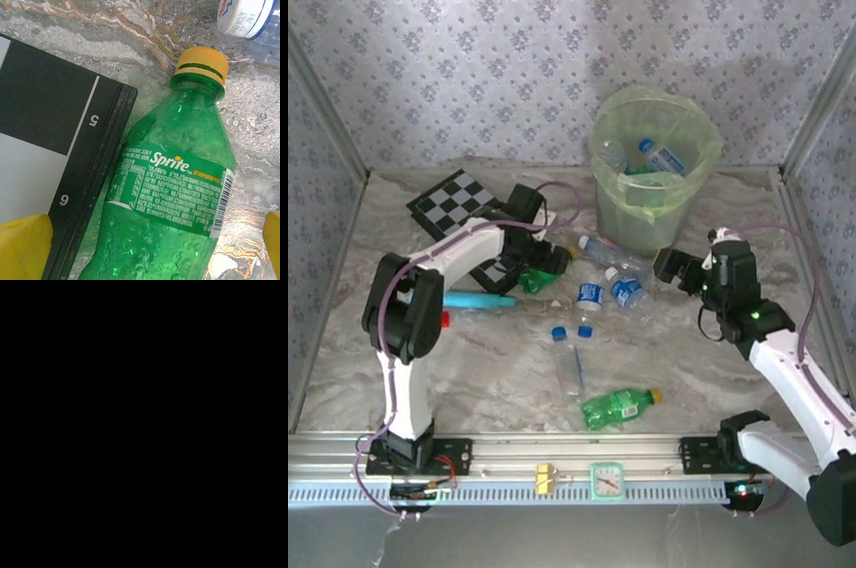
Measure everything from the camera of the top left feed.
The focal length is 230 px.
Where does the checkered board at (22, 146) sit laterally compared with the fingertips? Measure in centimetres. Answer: Left 6.0 cm
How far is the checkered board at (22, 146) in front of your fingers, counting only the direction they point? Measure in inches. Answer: 0.8 in
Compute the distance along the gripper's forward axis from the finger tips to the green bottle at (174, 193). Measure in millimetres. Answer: 6 mm
